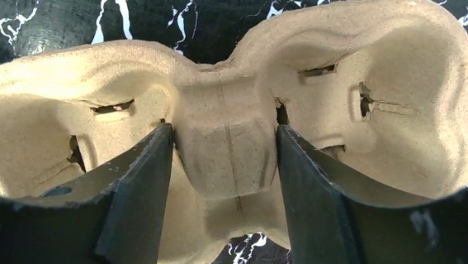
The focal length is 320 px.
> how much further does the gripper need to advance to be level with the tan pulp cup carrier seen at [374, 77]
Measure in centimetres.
~3.1 centimetres.
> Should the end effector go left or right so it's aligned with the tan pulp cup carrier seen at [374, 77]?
Right.
